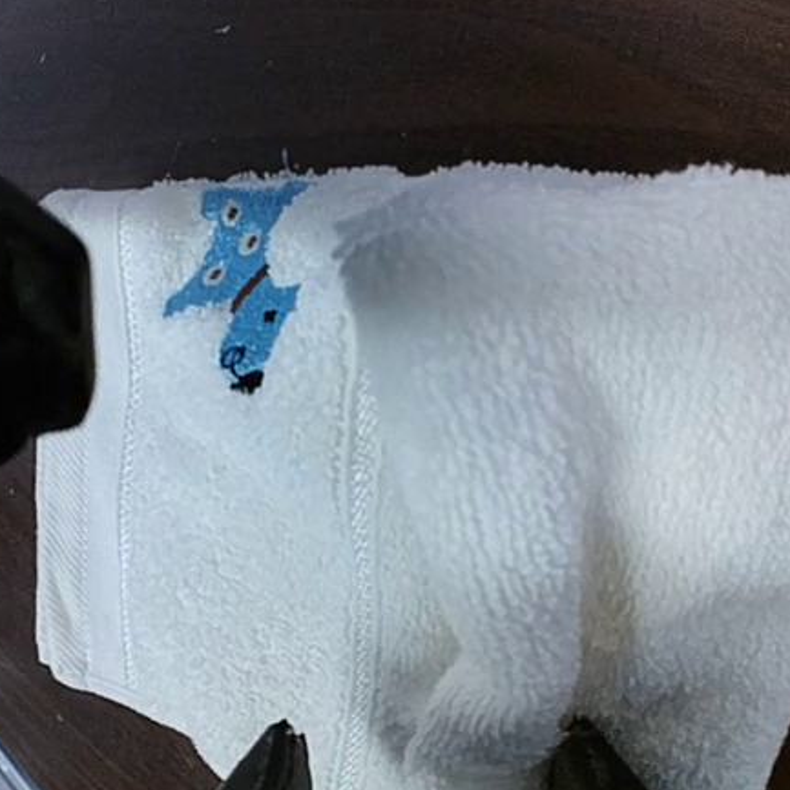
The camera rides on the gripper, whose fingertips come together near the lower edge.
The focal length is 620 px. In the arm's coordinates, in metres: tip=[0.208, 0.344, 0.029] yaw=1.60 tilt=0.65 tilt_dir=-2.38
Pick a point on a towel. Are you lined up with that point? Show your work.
Towel: at (460, 460)
Spot straight below the gripper: (429, 752)
Offset right in the image ≈ 0.016 m
Offset up in the image ≈ 0.049 m
Image right, in the arm's axes = (cos(yaw), sin(yaw)) = (cos(1.60), sin(1.60)) = (-0.029, 1.000)
Image up, in the arm's axes = (-sin(yaw), cos(yaw)) = (-1.000, -0.029)
Move = offset right × image right + offset up × image up = 0.016 × (-0.029, 1.000) + 0.049 × (-1.000, -0.029) = (-0.049, 0.015) m
Goal = tip + move = (0.208, 0.344) + (-0.049, 0.015) = (0.159, 0.359) m
Length of the move = √((-0.049)² + 0.015²) = 0.051 m
Lined up (within 0.02 m)? 0.051 ≥ 0.02, so no
